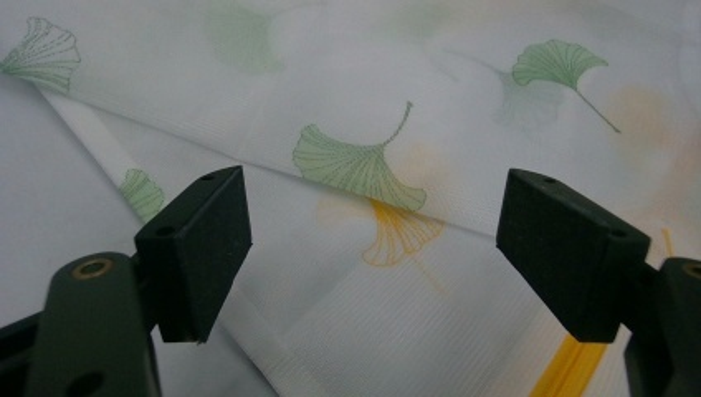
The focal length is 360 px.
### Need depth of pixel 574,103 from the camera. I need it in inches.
6.8 in

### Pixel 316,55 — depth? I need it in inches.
6.9 in

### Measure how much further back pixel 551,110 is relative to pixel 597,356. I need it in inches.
2.1 in

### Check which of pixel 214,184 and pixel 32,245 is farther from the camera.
pixel 32,245

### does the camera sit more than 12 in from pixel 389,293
nope

